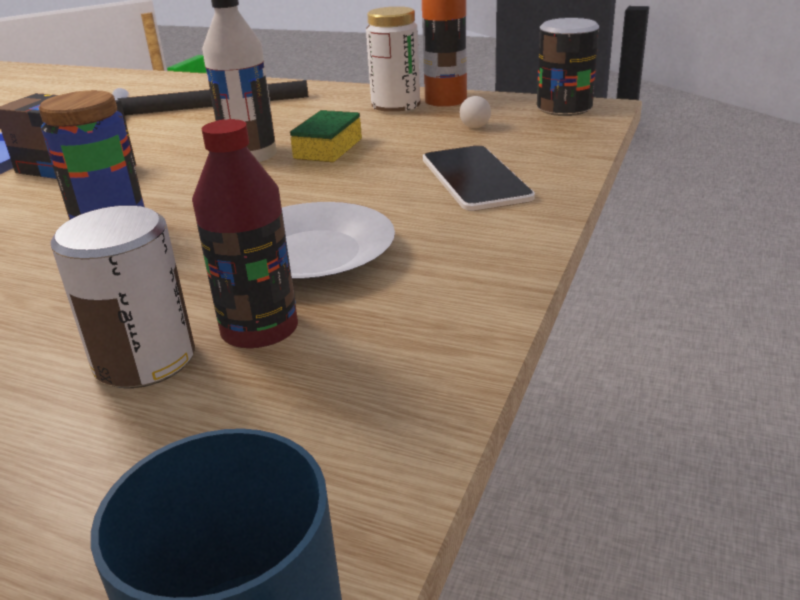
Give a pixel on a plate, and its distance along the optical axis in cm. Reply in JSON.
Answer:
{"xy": [333, 237], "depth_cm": 71.0}

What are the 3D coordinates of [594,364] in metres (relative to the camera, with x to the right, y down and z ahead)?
(0.486, 0.161, 1.889)

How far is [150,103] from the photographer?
108.2cm

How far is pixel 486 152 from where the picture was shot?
0.87 metres

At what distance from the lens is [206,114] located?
1.08m

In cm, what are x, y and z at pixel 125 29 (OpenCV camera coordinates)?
(-65.9, -64.9, 181.4)

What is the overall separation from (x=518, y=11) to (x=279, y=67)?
6.697 feet

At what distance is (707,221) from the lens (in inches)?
99.86

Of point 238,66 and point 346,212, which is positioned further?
point 238,66

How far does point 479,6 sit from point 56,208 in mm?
4720

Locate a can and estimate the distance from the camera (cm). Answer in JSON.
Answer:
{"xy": [567, 66], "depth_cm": 95.5}

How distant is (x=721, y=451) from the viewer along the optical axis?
5.263 feet

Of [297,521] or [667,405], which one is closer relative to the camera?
[297,521]

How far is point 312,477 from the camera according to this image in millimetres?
319

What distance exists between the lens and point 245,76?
85.1 cm

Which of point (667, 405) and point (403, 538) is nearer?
point (403, 538)

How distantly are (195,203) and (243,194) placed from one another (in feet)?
0.12

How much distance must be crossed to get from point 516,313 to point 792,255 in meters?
2.05

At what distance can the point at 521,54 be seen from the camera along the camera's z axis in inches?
121.68
